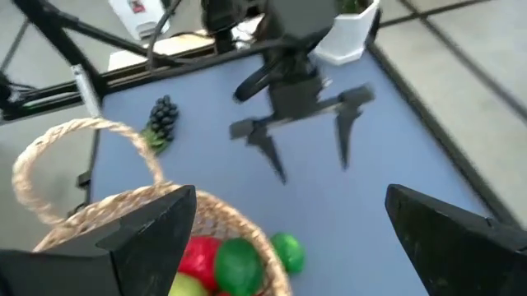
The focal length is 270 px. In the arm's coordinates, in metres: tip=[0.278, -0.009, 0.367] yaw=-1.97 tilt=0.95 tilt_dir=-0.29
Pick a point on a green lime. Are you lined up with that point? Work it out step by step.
Green lime: pixel (290, 250)
Spot straight below the gripper: (307, 291)
Gap right in the image ≈ -0.022 m
Gap up in the image ≈ 0.054 m
Image right, in the arm's axes = (cos(yaw), sin(yaw)) = (cos(-1.97), sin(-1.97)) = (-0.389, -0.921)
Image up, in the arm's axes = (-sin(yaw), cos(yaw)) = (0.921, -0.389)
Move = gap right × image right + gap up × image up = -0.022 × (-0.389, -0.921) + 0.054 × (0.921, -0.389) = (0.058, -0.001) m
Target = tip + move = (0.278, -0.009) + (0.058, -0.001) = (0.336, -0.010) m
Distance to move = √(0.058² + (-0.001)²) = 0.058 m
Lined up (within 0.02 m)? 0.058 ≥ 0.02, so no
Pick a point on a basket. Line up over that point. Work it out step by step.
Basket: pixel (100, 212)
Spot straight below the gripper: (307, 291)
Gap right in the image ≈ -0.237 m
Gap up in the image ≈ 0.068 m
Image right, in the arm's axes = (cos(yaw), sin(yaw)) = (cos(-1.97), sin(-1.97)) = (-0.389, -0.921)
Image up, in the arm's axes = (-sin(yaw), cos(yaw)) = (0.921, -0.389)
Move = gap right × image right + gap up × image up = -0.237 × (-0.389, -0.921) + 0.068 × (0.921, -0.389) = (0.155, 0.192) m
Target = tip + move = (0.278, -0.009) + (0.155, 0.192) = (0.433, 0.183) m
Distance to move = √(0.155² + 0.192²) = 0.247 m
Lined up before moving (within 0.02 m)? 0.247 ≥ 0.02, so no
